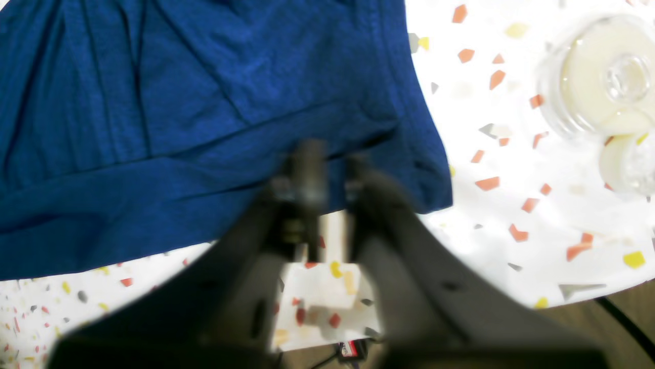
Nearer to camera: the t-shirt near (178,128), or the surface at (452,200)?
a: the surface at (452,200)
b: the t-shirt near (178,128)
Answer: a
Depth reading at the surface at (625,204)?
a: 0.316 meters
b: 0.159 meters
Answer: b
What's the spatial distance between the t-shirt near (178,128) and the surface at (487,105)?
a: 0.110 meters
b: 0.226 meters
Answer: b
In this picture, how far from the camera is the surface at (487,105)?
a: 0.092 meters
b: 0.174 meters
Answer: b
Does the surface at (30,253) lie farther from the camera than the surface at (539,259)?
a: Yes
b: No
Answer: a
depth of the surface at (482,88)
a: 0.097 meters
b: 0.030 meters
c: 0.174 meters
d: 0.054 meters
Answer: c
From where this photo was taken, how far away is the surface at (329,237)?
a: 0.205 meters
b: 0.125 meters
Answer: a
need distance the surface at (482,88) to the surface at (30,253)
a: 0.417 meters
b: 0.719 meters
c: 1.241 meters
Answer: a
